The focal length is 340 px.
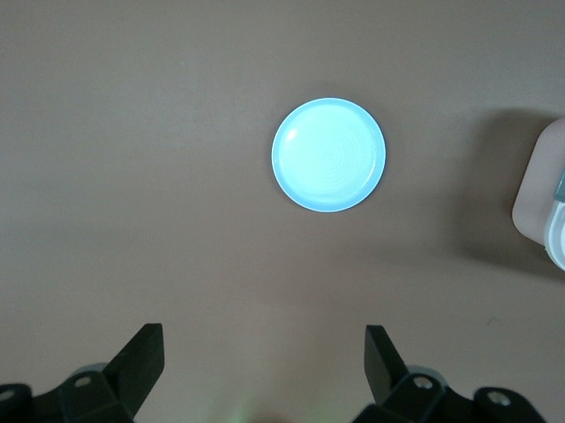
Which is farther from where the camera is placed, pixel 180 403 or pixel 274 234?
pixel 180 403

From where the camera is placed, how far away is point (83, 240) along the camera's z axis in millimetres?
654

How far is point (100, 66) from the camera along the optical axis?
591 millimetres

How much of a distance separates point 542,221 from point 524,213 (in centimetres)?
5.7

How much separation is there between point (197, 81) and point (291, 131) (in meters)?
0.183

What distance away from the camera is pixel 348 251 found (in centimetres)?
60.7

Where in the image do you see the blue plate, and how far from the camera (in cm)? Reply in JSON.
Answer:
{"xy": [329, 156], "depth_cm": 57.4}

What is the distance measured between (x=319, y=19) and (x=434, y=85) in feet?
0.700

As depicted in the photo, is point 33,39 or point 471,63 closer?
point 471,63

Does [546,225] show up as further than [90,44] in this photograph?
No

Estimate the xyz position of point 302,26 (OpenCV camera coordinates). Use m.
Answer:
(0.027, -0.304, 0.548)

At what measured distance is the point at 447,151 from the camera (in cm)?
56.1

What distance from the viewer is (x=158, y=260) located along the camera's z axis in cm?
64.7

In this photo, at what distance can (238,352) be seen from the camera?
2.181ft

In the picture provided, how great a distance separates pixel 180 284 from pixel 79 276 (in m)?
0.208

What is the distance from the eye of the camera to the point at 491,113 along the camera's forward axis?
543mm

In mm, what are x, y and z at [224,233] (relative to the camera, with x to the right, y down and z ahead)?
(-110, 32, 624)

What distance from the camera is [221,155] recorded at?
59.9 centimetres
